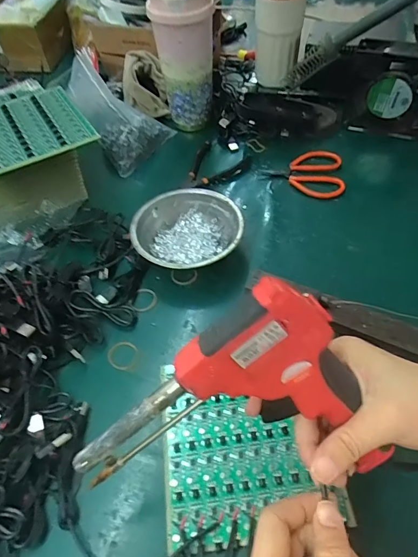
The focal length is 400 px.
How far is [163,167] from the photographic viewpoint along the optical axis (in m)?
0.66

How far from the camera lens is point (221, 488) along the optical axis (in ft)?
1.05

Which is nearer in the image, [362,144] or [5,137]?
[5,137]

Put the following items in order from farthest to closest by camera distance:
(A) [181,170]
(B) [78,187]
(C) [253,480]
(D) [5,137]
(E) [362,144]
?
(A) [181,170]
(E) [362,144]
(B) [78,187]
(D) [5,137]
(C) [253,480]

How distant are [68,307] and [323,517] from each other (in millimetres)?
313

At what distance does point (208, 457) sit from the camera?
1.102ft

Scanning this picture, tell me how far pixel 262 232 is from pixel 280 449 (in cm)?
25.9

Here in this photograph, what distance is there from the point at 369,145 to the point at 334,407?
0.47 m

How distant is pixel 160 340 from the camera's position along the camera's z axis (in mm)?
412

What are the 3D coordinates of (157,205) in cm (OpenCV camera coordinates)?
(-6.3, -9.0, 48.8)

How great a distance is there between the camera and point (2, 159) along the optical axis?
438 mm

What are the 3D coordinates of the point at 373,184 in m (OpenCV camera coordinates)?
(0.245, -0.140, 0.579)

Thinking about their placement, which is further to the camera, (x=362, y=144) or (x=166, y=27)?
(x=362, y=144)

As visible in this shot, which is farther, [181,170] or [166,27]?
[181,170]

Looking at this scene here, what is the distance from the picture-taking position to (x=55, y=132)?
464mm

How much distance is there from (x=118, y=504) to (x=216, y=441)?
0.09 meters

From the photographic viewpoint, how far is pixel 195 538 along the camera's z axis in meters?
0.30

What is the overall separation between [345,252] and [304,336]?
0.27 metres

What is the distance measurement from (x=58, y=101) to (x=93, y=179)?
0.14m

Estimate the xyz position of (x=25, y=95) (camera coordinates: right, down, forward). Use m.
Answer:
(-0.235, -0.235, 0.514)

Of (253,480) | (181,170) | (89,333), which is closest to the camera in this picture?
(253,480)

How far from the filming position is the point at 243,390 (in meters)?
0.23

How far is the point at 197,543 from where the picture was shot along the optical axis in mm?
297
